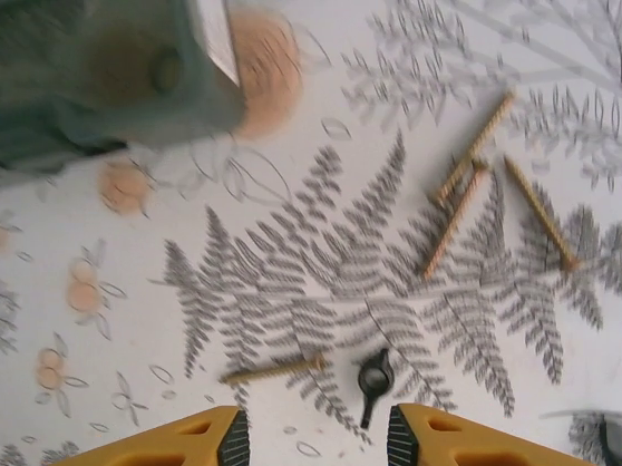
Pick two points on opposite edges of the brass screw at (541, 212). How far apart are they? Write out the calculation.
Actual size ≈ 3.7 cm
Edges: (512, 161), (574, 269)
Size in pixels = √((574 − 512)² + (269 − 161)²) = 125 px
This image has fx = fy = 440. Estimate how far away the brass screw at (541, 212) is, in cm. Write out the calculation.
Depth = focal length × actual size ÷ size in pixels = 440 × 3.7 ÷ 125 = 13.0 cm
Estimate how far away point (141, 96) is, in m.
0.148
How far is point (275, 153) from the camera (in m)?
0.144
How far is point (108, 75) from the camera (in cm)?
15.0
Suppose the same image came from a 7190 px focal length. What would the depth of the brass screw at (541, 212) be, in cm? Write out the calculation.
Depth = focal length × actual size ÷ size in pixels = 7190 × 3.7 ÷ 125 = 212.8 cm
